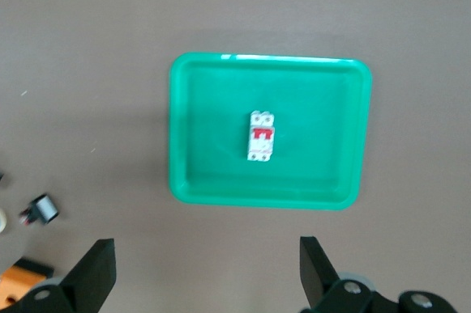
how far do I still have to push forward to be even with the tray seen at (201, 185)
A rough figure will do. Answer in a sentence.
Measured along the approach axis, the fingertips are short of the tray seen at (201, 185) by 41 centimetres.
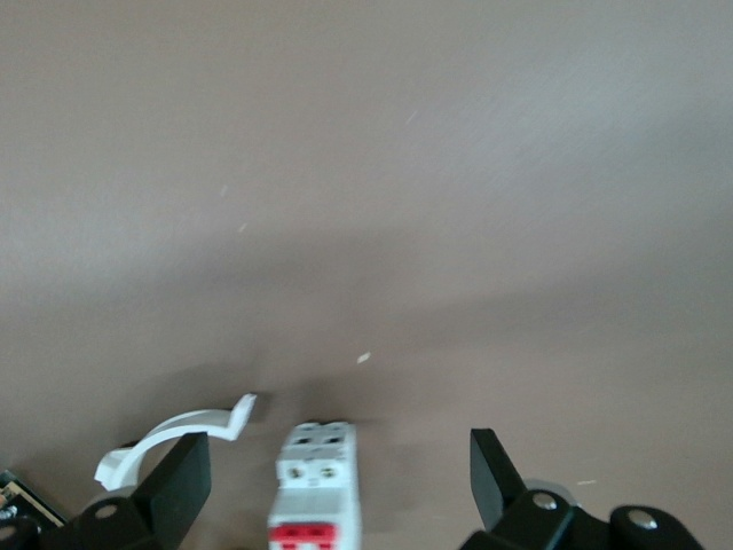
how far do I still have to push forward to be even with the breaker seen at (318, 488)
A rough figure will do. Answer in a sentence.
Measured along the approach axis, the fingertips are short of the breaker seen at (318, 488) by 6 centimetres.
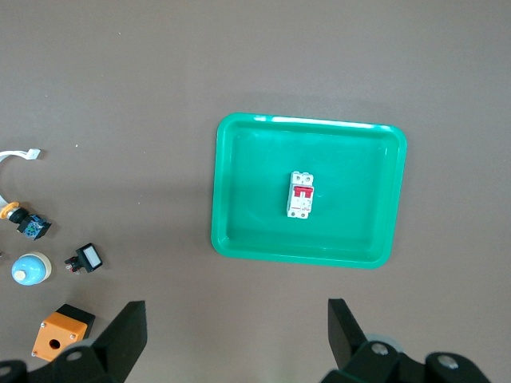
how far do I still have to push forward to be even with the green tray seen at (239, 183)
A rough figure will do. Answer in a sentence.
Measured along the approach axis, the fingertips are short of the green tray seen at (239, 183) by 43 centimetres.
